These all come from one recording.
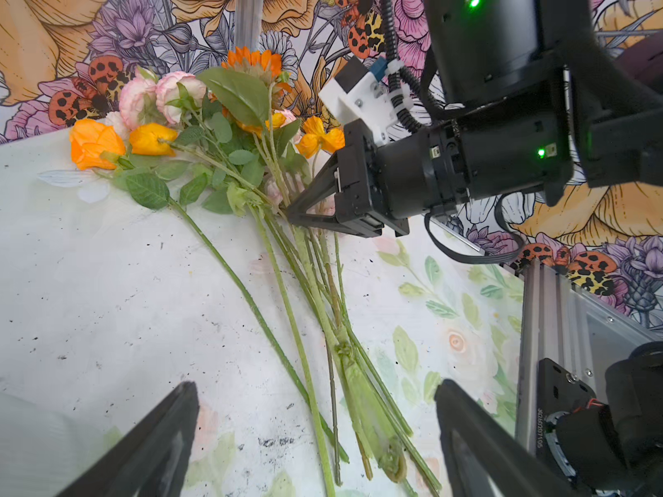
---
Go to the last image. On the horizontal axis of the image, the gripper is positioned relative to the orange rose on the right.
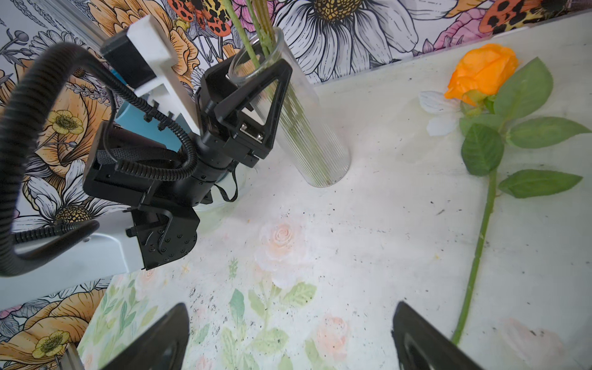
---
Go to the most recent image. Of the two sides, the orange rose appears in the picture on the right.
